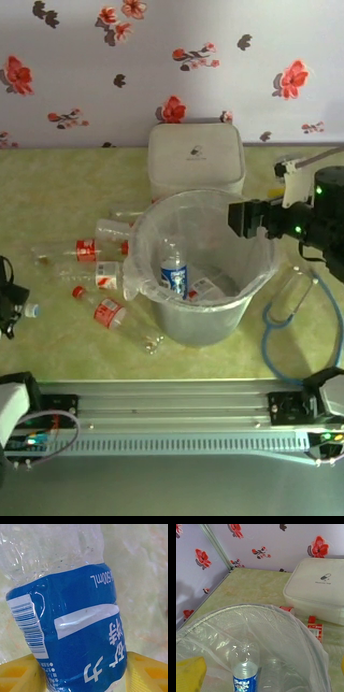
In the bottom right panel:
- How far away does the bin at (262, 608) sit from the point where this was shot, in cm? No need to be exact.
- Its depth is about 23 centimetres.
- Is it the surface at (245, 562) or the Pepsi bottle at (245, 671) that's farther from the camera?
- Looks like the surface at (245, 562).
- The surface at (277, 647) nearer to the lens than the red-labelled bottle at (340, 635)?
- Yes.
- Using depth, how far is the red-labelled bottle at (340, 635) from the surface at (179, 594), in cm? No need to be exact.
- Best guess: 80 centimetres.
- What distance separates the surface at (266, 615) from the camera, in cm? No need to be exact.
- Somewhere near 23 centimetres.
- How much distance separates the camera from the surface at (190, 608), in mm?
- 838 millimetres, roughly.
